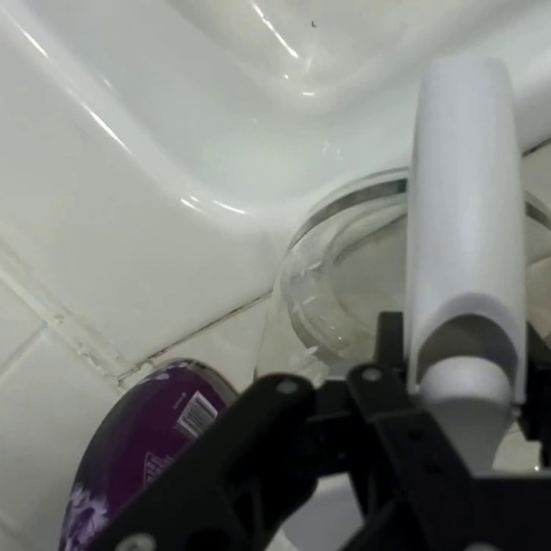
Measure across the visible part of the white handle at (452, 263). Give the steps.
Real span ≈ 3.1 cm
Edge pixels: (406, 263), (526, 263)
Span in pixels = 526 - 406 = 120 px
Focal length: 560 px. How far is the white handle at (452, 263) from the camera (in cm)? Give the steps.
Distance from the camera = focal length · real span / span in pixels = 560 · 3.1 / 120 = 14.5 cm
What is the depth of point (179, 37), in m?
0.391
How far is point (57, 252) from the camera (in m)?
0.339
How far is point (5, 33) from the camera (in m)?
0.278
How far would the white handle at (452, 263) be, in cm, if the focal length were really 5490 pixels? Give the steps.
Distance from the camera = focal length · real span / span in pixels = 5490 · 3.1 / 120 = 141.8 cm
